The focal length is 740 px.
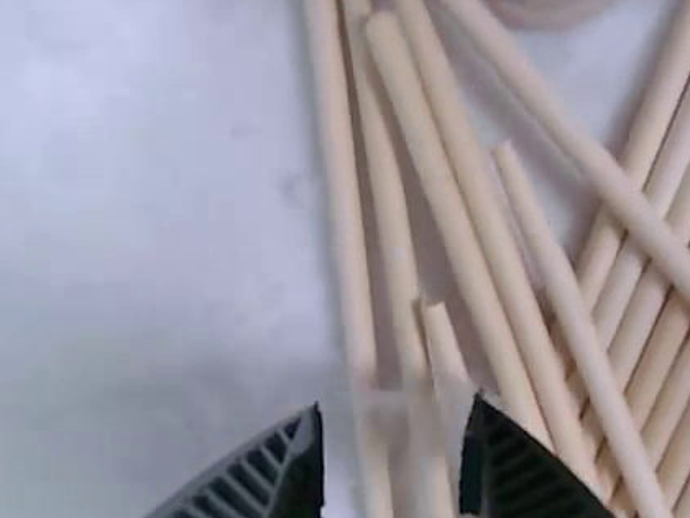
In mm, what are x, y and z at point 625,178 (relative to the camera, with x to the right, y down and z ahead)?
(51, -15, 134)

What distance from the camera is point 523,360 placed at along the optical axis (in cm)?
14.2

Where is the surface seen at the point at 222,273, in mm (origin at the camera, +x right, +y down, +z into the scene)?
(-24, 3, 146)

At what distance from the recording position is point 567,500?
0.100 meters

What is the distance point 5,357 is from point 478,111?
106mm

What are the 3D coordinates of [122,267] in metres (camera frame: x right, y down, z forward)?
(-0.044, 0.002, 0.148)

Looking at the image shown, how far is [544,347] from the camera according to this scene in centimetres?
13.9

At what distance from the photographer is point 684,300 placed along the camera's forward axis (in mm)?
137

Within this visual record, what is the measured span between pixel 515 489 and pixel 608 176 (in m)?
0.061

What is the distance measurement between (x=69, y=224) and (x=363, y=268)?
5.8 cm

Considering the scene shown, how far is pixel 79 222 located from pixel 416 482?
0.084 meters

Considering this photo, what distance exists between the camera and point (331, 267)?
0.470 ft

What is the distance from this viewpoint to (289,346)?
146mm

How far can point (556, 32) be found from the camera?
137 mm

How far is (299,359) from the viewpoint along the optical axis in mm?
146

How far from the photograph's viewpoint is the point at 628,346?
5.45 inches

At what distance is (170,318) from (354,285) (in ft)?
0.123

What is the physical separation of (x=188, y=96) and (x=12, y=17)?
0.036 m
